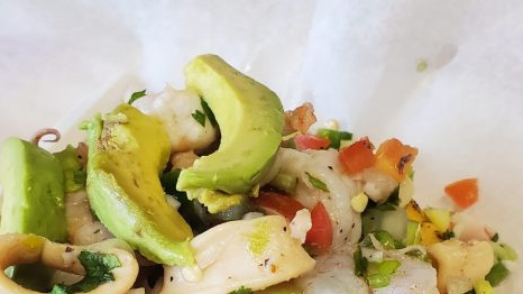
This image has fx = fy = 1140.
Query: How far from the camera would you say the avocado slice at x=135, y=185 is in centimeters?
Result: The depth is 23.1 centimeters.
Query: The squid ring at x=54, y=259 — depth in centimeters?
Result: Maybe 22.7 centimeters.
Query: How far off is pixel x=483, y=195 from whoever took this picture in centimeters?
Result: It's roughly 27.6 centimeters from the lens.
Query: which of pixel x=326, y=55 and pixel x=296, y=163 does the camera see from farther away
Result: The more distant is pixel x=326, y=55.
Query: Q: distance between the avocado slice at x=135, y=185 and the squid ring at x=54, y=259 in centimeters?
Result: Estimated: 2.2 centimeters.
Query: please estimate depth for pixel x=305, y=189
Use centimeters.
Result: Close to 24.4 centimeters.
